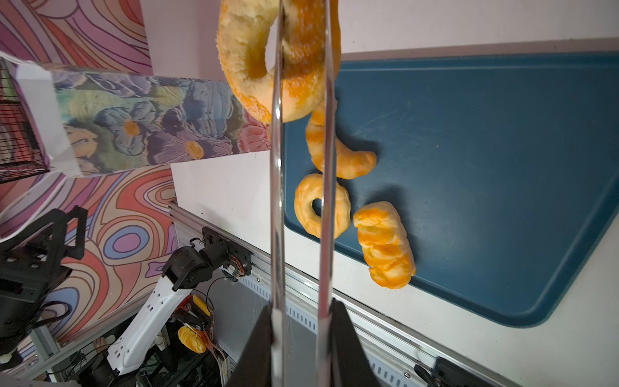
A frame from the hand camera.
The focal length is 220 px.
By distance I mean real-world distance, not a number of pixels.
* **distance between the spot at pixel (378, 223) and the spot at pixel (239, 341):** 678 millimetres
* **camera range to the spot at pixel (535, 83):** 206 millimetres
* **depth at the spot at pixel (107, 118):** 238 millimetres
